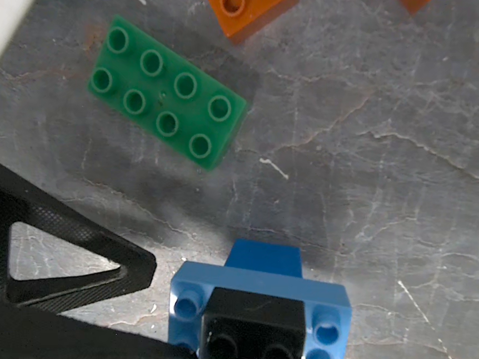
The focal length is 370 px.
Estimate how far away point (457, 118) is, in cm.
15.6
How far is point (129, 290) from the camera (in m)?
0.171
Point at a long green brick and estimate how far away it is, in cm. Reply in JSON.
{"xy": [166, 99], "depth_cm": 15.6}
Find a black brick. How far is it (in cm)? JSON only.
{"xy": [253, 325], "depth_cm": 11.4}
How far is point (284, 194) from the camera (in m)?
0.176
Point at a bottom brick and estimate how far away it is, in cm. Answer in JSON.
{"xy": [266, 255], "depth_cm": 16.7}
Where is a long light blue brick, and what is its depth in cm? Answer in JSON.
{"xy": [325, 329], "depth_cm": 12.9}
